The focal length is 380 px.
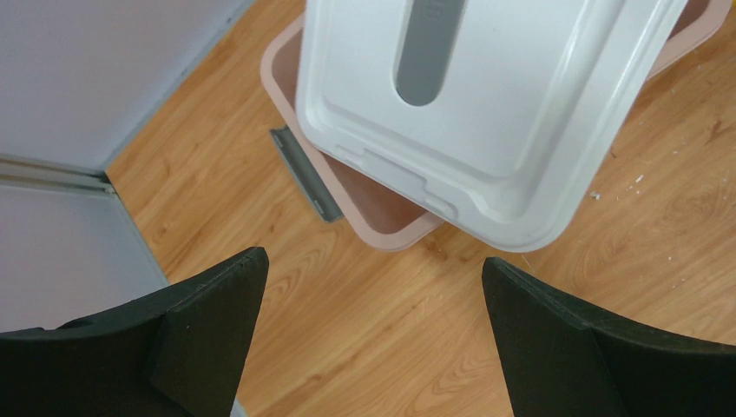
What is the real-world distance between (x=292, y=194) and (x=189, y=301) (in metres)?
0.391

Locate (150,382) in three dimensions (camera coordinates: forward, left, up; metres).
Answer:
(0.075, 0.045, -0.034)

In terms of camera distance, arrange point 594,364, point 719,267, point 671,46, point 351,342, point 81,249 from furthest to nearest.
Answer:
point 81,249 → point 351,342 → point 719,267 → point 671,46 → point 594,364

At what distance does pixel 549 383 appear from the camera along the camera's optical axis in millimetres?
90

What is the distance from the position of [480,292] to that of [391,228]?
0.534 feet

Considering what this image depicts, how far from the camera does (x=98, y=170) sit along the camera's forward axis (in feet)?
1.943

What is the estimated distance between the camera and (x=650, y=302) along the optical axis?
0.348 meters

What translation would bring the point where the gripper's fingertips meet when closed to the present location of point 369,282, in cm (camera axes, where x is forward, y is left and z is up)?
(28.6, 0.5, -6.3)

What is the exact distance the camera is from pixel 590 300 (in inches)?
14.30

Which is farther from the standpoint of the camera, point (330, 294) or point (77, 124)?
point (77, 124)

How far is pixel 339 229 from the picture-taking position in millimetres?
451

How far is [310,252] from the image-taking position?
1.513 feet

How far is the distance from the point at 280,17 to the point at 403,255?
14.03 inches

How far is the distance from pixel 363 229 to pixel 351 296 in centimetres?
17.8

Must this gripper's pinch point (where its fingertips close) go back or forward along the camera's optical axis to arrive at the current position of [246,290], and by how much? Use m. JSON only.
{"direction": "back", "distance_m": 0.023}

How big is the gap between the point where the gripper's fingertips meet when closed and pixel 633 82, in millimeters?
133

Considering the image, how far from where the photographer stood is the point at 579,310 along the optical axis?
0.088 m

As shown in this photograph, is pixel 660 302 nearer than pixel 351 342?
Yes

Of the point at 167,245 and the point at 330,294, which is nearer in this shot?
the point at 330,294

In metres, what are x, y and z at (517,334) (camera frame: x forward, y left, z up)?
(0.110, -0.042, -0.036)

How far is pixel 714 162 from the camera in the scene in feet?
1.114

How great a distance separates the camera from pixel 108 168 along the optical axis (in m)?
0.579

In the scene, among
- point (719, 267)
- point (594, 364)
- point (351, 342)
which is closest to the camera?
point (594, 364)

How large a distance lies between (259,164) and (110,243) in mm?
272

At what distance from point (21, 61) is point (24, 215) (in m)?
0.192

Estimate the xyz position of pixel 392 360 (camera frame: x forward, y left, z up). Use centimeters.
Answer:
(42.1, -2.0, -16.6)

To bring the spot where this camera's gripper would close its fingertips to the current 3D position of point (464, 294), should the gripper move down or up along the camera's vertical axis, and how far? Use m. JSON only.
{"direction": "down", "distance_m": 0.069}
